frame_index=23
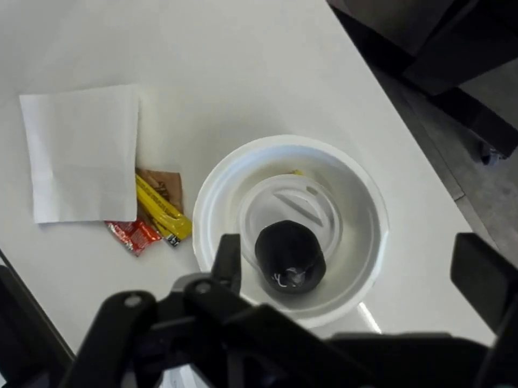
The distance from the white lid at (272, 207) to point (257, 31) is 15.4 cm.
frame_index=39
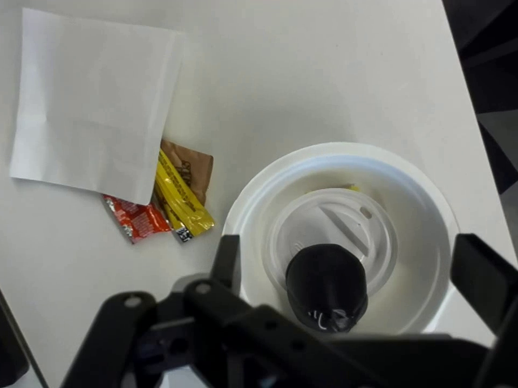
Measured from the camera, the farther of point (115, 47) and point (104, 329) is point (115, 47).
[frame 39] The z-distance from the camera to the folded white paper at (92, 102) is 28.4 cm.
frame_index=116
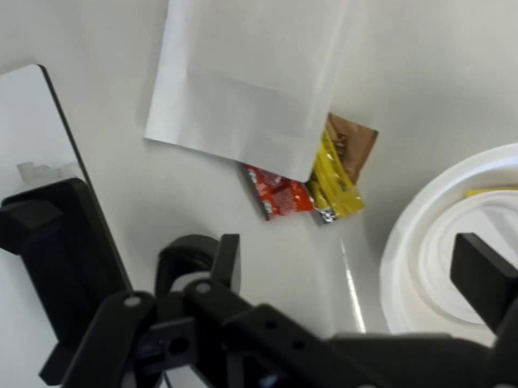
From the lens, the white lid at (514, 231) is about 25.1 cm away.
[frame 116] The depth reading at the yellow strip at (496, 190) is 24.3 cm.
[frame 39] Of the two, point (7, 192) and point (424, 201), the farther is point (7, 192).
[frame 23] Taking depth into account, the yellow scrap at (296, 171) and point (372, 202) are 7.5 cm apart.
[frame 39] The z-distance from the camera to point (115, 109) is 27.8 cm.
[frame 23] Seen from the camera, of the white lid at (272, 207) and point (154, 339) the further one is the white lid at (272, 207).
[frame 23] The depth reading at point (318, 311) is 31.4 cm.
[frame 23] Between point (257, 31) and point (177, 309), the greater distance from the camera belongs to point (257, 31).
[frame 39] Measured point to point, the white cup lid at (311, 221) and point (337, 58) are 11.9 cm apart.
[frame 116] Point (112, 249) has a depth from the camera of 29.5 cm.
